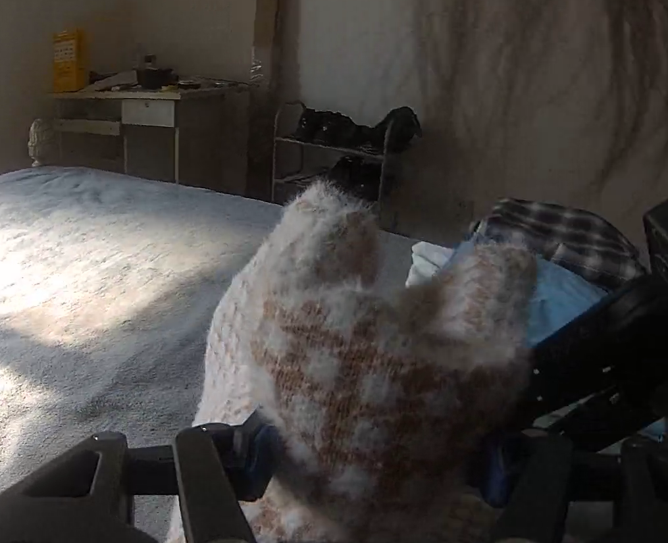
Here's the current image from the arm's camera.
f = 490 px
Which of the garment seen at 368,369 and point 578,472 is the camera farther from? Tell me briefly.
The garment seen at 368,369, by depth.

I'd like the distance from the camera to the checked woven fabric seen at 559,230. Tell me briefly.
73.9cm.

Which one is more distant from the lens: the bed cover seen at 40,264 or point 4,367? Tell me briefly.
The bed cover seen at 40,264 is further.

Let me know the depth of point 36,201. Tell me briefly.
Estimated at 98.7cm.

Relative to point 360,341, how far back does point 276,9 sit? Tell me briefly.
The gap is 168.4cm.

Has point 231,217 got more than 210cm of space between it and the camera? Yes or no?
no

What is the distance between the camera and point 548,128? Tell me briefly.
Estimated at 156.6cm.

